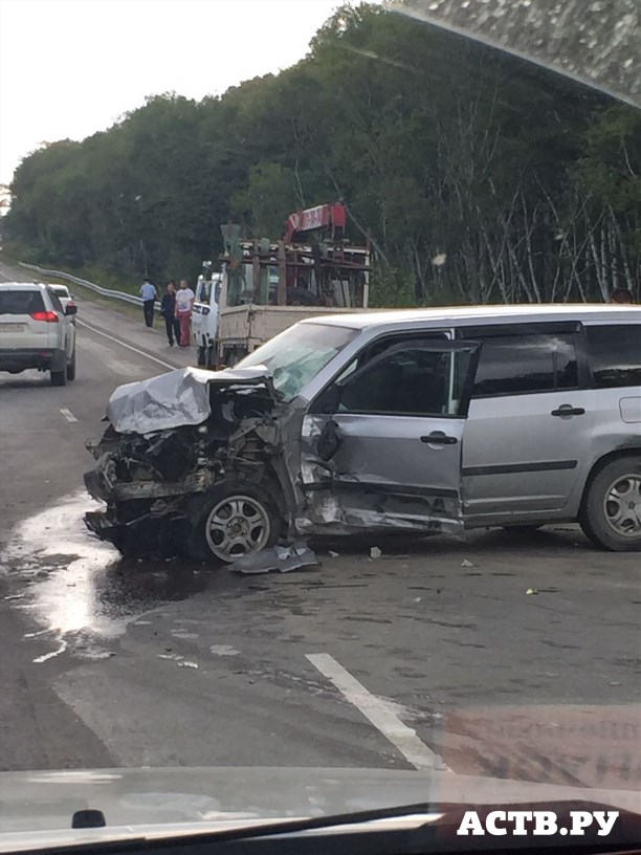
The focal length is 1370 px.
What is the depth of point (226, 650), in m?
6.984
